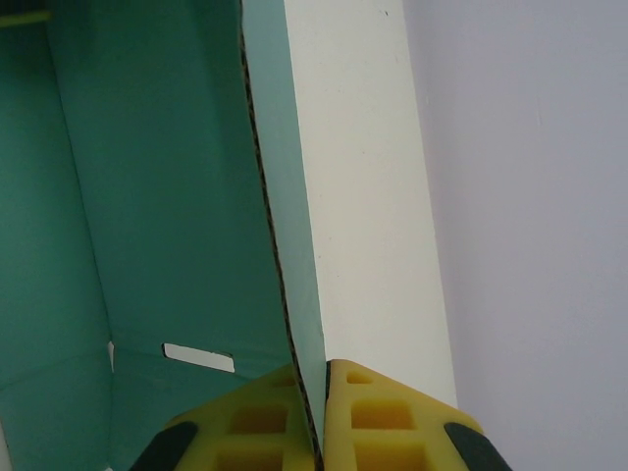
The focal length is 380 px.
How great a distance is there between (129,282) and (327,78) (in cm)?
19.5

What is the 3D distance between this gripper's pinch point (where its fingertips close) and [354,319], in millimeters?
204

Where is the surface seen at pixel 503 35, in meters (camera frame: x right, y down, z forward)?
(0.184, -0.195, 0.372)

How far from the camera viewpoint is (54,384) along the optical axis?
0.159 metres

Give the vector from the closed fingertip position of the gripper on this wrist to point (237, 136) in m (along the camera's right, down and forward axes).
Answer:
(-0.037, -0.081, 0.084)

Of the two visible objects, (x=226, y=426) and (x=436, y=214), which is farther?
(x=436, y=214)

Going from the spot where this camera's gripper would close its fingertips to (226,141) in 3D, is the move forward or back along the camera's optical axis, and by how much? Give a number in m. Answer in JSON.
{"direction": "forward", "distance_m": 0.084}

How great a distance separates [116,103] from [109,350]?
0.378ft

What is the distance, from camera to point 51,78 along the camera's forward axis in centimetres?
16.2

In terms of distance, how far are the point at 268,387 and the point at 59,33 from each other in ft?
0.581

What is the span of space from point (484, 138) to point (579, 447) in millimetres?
366

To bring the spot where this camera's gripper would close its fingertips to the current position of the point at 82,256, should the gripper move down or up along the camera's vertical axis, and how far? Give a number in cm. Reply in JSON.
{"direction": "up", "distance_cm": 2.6}

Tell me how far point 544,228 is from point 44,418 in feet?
1.414

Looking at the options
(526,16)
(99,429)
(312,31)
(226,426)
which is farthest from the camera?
(526,16)

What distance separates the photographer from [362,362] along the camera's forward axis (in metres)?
0.301

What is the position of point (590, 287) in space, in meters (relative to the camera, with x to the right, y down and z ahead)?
(0.279, 0.054, 0.385)

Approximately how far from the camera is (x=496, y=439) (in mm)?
488

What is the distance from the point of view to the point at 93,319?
6.97 inches

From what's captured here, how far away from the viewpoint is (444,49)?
1.326 feet

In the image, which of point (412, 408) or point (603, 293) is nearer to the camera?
point (412, 408)

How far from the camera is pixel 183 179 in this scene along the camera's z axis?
17.6 cm

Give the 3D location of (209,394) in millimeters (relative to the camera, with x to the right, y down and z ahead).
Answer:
(-49, 74, 176)

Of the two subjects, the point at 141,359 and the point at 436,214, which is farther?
the point at 436,214

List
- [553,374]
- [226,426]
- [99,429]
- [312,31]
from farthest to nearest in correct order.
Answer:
[553,374], [312,31], [99,429], [226,426]

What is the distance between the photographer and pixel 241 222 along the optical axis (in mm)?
179

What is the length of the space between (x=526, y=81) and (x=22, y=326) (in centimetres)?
43.3

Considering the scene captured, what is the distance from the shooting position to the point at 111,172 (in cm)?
17.3
